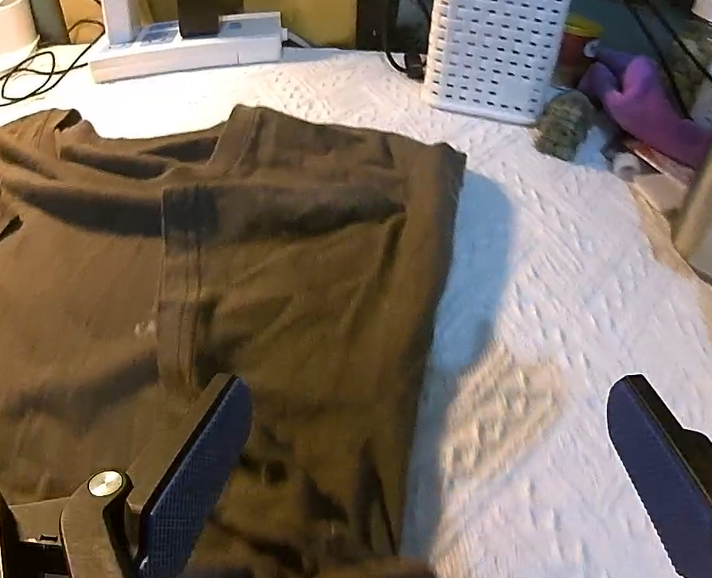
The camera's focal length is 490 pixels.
is the spot at 117,410 closer than 8 cm to the camera
Return a boolean.
False
Tell me the distance from the viewpoint to the spot at 459,268. Use centimeters. A rough figure will do. Tell me briefly.
It's roughly 25 cm from the lens.
Compute the depth of the spot at 252,129 in camera coordinates. Use centimeters. A rough figure will do. Tell me briefly.
The depth is 30 cm.
How far is the spot at 672,495 to the spot at 80,271 (centimeters)? A rough figure will do. Tell me briefly.
Around 27 cm.
What's the depth to the spot at 672,495 (centimeters)? A rough figure will do. Tell me briefly.
Maybe 7 cm.
How far from the camera would you say the spot at 676,472 is (centimeters)? A rough figure will do. Tell me briefly.
7 cm from the camera.
